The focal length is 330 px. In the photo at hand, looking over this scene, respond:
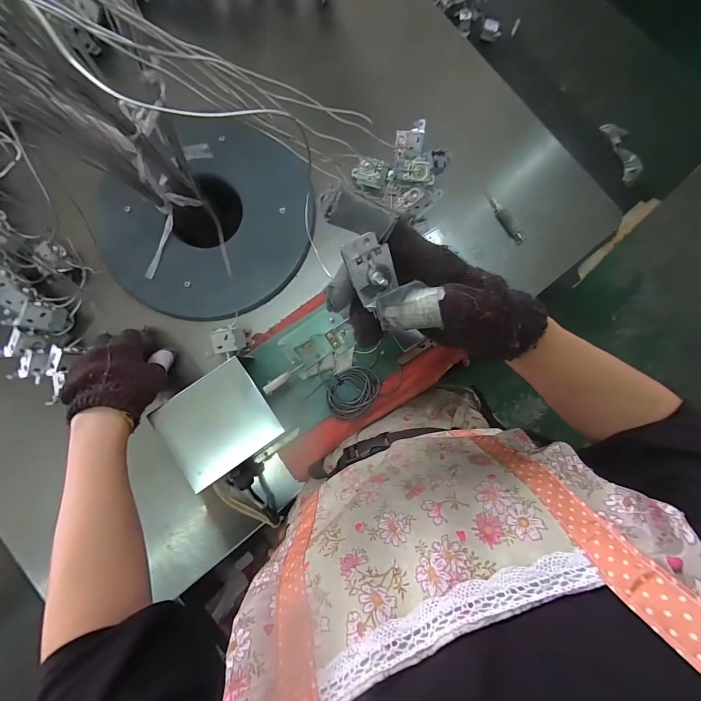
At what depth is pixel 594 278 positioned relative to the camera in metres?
1.526

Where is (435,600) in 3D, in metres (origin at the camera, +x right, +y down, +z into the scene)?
(0.048, 0.142, 0.189)

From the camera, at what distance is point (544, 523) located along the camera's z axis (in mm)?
201

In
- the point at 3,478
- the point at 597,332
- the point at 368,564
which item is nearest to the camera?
the point at 368,564

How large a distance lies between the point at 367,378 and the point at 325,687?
1.068 feet

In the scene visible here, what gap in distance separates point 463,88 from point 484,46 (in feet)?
1.558

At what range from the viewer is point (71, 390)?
363 mm

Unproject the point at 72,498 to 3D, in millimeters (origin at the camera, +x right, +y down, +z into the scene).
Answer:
(-263, 140, 316)

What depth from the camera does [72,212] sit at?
1.616 feet

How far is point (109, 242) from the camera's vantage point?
0.483 metres

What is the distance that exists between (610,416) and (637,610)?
182 millimetres

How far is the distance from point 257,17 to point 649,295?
157.9cm

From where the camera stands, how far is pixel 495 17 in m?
0.797

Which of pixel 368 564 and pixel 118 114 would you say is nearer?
pixel 368 564

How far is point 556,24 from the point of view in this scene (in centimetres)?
77.4

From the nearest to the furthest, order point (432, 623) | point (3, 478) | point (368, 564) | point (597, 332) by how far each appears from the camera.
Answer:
point (432, 623) → point (368, 564) → point (3, 478) → point (597, 332)

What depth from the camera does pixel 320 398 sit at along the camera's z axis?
1.543 ft

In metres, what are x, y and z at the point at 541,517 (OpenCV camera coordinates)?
(0.117, 0.102, 0.205)

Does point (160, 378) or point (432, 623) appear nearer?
point (432, 623)

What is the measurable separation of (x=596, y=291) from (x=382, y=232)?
5.628 feet

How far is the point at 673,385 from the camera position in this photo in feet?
5.447

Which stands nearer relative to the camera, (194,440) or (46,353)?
(46,353)

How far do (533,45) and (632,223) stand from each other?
49.7 centimetres
